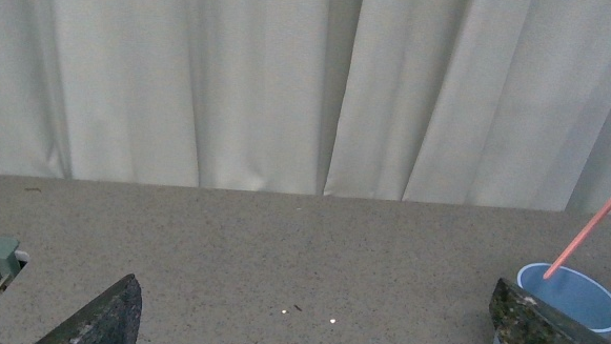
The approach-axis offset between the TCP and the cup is 215 millimeters.
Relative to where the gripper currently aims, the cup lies 270 millimeters to the right and 191 millimeters down.
